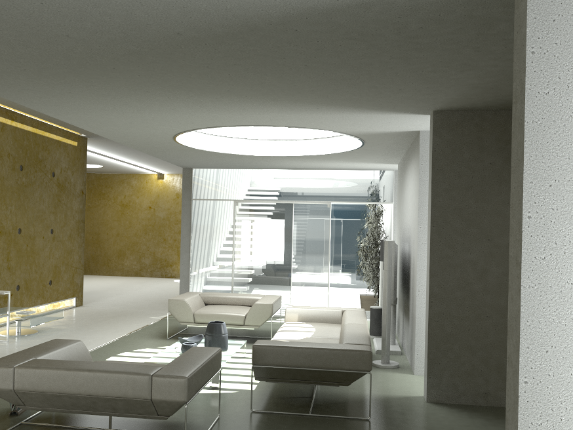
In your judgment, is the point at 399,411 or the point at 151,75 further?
the point at 399,411

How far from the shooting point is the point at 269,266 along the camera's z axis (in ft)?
34.8

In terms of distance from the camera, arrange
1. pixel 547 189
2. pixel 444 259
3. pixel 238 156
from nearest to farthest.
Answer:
pixel 547 189 < pixel 444 259 < pixel 238 156

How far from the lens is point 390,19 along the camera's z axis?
3189 millimetres

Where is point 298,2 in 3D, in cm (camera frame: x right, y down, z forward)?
(6, -107, 297)

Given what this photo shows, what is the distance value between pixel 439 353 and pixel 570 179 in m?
3.24

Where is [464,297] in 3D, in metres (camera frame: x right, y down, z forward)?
(1.63, 0.76, 5.38)

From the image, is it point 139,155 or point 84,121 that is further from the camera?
point 139,155

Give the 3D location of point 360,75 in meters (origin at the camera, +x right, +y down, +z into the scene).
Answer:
(0.54, -1.02, 4.31)

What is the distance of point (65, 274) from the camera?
10.6 m

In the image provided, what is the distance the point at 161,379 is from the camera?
3783 millimetres

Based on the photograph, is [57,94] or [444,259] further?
[444,259]

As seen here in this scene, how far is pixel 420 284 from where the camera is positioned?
6444 millimetres

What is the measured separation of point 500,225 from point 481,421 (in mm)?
1731

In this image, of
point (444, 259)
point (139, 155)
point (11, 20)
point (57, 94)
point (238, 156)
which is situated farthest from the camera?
point (139, 155)

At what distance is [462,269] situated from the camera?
539 cm

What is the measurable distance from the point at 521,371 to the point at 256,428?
257 cm

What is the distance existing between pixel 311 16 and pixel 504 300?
134 inches

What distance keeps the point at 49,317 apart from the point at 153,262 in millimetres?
10109

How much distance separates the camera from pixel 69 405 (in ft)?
13.0

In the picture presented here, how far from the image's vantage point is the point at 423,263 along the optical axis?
645cm

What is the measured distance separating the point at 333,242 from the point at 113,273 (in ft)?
23.6

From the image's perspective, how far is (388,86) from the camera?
4.60m
